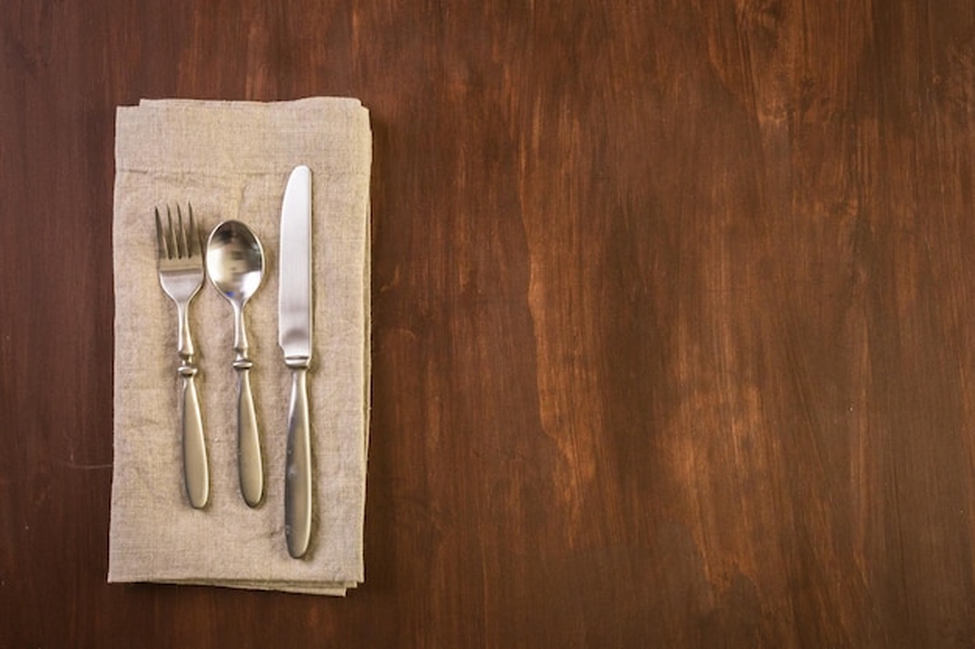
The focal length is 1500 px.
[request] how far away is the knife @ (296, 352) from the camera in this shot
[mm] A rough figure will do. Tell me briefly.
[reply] Somewhere near 893 millimetres.
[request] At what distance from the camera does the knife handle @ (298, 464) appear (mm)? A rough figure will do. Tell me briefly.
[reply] About 886 millimetres from the camera.
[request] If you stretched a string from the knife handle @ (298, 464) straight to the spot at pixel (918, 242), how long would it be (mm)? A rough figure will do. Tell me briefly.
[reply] Straight line: 405 millimetres.
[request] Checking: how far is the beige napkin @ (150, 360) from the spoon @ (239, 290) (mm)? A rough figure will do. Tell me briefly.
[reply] 68 millimetres or so.
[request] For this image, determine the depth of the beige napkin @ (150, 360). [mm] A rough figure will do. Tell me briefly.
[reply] Approximately 897 millimetres.
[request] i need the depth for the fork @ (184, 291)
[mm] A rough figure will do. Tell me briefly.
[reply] Close to 897 millimetres.
